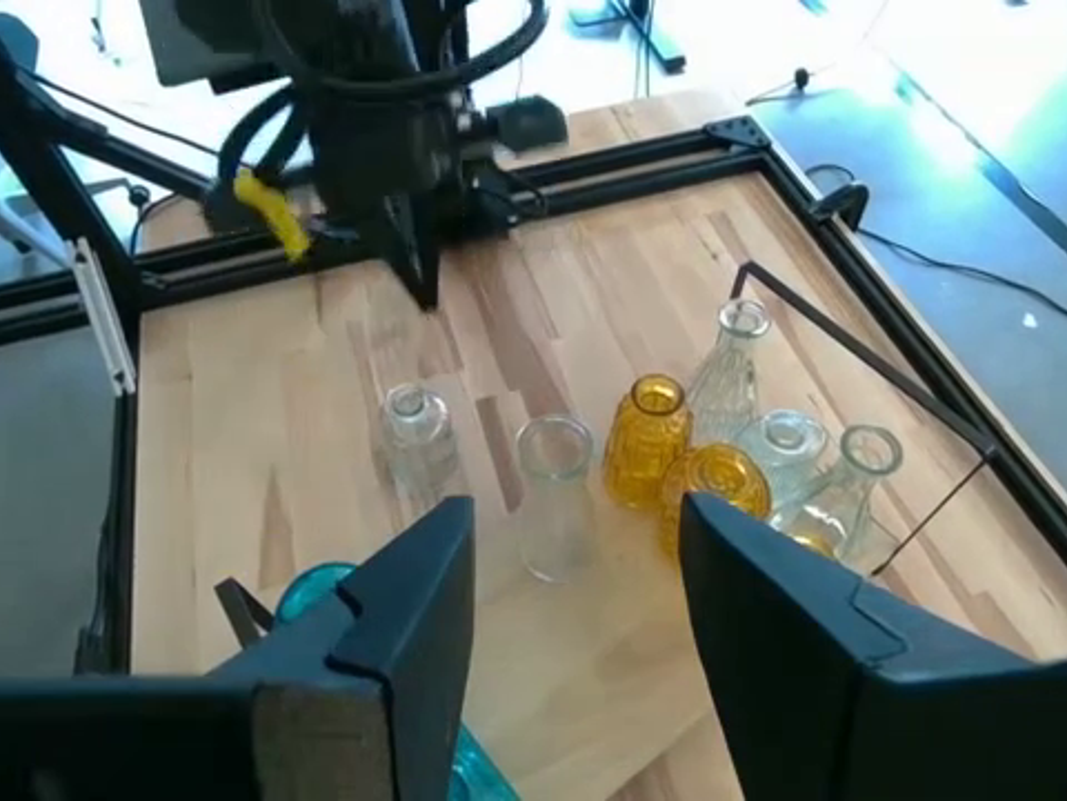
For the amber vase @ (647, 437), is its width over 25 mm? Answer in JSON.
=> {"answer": true}
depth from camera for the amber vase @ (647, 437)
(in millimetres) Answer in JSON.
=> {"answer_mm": 499}
